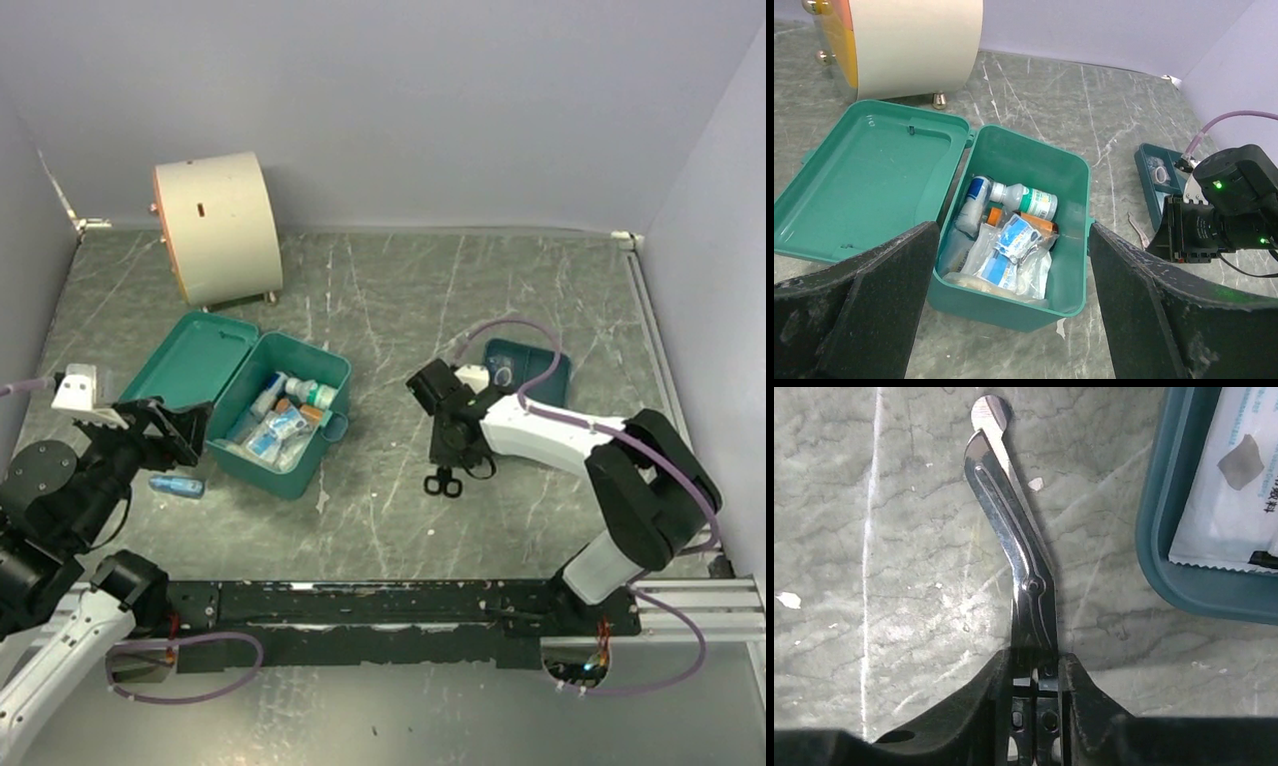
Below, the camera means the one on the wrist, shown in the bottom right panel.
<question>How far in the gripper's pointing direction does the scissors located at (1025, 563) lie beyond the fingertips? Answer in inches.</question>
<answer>About 0.6 in</answer>
